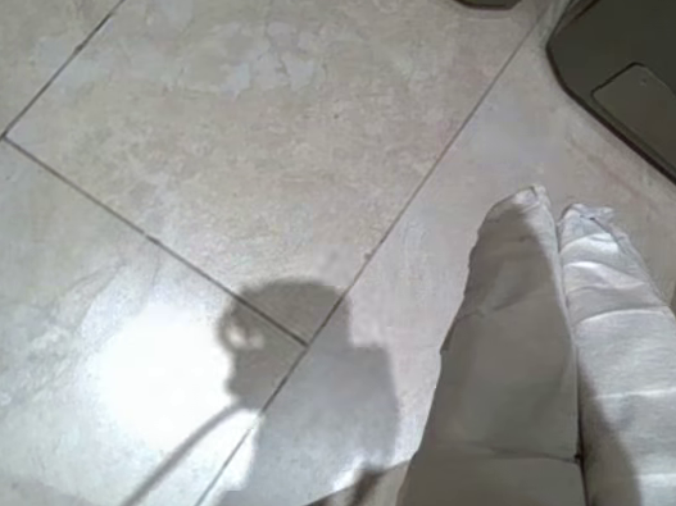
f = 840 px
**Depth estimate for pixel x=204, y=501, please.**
807 mm

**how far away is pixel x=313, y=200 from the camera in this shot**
856 mm

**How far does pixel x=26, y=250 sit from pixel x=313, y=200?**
263 mm

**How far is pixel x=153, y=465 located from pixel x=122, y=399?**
67 mm

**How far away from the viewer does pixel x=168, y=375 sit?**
817 mm

